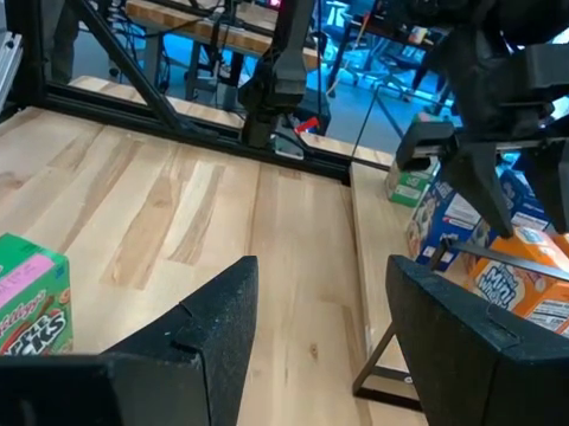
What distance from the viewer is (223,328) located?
0.070m

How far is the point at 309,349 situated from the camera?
373 mm

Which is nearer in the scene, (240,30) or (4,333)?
(4,333)

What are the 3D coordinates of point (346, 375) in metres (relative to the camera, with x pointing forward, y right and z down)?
(0.359, 0.058, 0.152)

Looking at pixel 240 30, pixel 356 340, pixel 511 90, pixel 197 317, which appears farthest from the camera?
pixel 240 30

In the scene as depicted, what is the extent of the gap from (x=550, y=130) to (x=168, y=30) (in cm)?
146.9

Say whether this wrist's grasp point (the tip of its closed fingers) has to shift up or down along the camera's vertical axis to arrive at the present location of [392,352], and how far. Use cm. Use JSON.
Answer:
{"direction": "down", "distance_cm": 10.4}

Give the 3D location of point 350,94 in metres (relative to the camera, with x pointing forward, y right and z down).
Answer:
(4.187, 0.717, -1.294)

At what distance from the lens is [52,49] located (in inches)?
23.63

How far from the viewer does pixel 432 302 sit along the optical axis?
0.259 feet

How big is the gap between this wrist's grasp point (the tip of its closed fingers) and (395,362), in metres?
0.259

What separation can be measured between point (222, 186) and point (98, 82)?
0.374 meters

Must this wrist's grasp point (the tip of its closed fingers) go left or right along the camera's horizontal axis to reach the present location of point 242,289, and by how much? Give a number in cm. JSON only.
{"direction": "left", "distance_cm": 2.3}

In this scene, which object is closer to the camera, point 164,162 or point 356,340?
point 356,340

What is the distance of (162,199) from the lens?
1.668ft

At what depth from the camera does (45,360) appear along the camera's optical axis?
36mm

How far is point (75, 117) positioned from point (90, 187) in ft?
0.661

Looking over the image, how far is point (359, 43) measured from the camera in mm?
3672

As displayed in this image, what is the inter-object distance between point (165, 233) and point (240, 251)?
0.089 metres

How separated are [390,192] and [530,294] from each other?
0.302 m

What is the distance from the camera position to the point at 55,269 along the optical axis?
22.8 centimetres

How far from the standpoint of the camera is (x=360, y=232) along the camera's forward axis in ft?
1.600

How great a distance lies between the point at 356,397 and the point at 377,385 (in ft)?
0.076

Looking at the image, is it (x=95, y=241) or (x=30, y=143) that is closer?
(x=95, y=241)

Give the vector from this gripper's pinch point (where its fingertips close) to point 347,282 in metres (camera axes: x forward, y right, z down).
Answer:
(0.361, 0.064, 0.066)

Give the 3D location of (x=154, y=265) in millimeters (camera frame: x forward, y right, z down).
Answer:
(409, -135, 55)

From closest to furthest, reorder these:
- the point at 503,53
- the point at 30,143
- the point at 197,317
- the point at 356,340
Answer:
the point at 197,317, the point at 503,53, the point at 356,340, the point at 30,143
